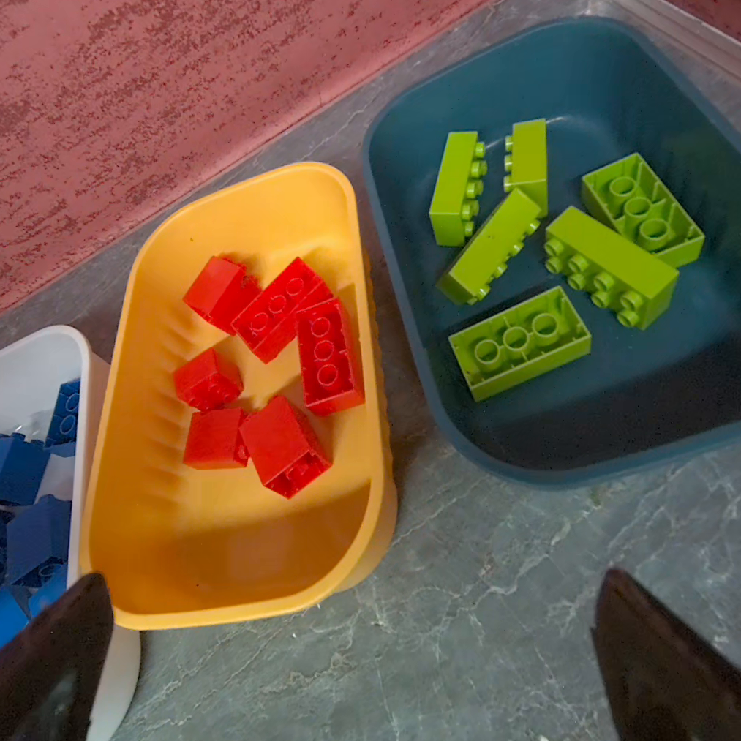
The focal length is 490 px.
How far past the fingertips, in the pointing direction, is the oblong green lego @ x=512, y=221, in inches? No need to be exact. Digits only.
8
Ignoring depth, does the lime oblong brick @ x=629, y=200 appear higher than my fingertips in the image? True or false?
True.
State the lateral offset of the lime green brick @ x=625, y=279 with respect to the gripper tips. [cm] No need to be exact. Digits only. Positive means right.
14
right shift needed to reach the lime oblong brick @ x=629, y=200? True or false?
True.
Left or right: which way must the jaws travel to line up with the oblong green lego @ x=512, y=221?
right
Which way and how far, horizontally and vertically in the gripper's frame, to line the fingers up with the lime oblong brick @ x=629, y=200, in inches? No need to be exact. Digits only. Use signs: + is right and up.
(6, 1)
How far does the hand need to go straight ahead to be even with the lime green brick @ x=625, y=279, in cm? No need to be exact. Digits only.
16
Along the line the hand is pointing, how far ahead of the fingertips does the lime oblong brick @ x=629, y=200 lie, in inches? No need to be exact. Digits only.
8
